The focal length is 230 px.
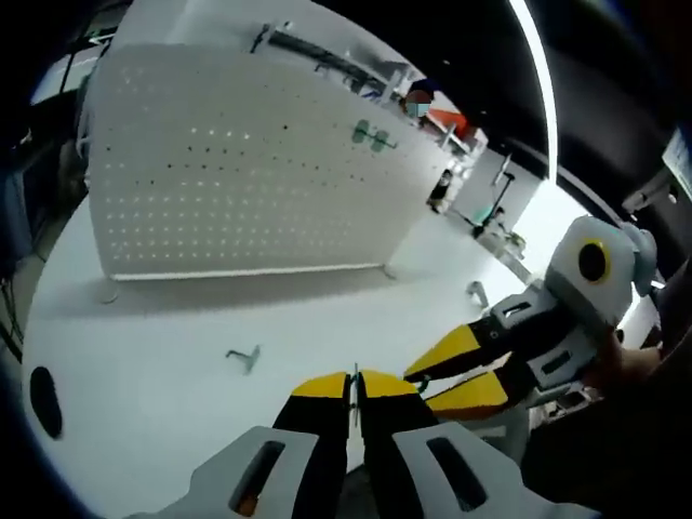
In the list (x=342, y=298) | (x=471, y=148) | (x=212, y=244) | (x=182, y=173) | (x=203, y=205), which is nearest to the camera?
(x=182, y=173)

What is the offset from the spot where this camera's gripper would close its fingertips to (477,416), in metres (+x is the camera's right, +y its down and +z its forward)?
(0.067, 0.027, -0.040)

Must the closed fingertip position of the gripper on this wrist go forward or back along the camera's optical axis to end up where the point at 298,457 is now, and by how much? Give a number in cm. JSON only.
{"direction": "back", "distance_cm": 8.0}

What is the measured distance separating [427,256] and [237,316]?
778 millimetres

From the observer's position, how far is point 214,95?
0.626ft

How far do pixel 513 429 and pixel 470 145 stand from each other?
5.05 metres

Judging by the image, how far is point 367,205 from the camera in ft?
1.57

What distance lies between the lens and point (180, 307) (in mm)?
291

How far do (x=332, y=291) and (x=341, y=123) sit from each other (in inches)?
13.17

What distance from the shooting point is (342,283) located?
1.746 feet

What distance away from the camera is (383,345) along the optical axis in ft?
1.39

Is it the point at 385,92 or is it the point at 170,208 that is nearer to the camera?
the point at 170,208

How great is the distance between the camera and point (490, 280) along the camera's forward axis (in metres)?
1.07

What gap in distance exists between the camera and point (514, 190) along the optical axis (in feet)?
13.35

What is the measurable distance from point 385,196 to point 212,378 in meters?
0.47

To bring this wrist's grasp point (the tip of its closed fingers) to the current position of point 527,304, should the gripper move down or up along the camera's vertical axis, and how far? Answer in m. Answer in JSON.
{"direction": "up", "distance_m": 0.022}

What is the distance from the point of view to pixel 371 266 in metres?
0.65

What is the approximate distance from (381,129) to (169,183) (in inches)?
14.07

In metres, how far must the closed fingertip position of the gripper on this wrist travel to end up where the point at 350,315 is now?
0.34

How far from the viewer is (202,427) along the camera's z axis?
0.18 metres

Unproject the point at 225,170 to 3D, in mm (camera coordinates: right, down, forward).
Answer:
(-176, -133, 272)

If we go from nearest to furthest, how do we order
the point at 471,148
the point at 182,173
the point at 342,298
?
the point at 182,173
the point at 342,298
the point at 471,148

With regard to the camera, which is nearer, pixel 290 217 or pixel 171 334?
pixel 171 334

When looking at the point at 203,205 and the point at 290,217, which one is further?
the point at 290,217

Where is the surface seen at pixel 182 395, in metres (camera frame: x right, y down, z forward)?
(-0.211, 0.164, 0.196)

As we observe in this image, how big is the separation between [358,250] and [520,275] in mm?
2926

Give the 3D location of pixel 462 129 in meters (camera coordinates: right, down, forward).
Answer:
(2.298, -2.761, 3.695)
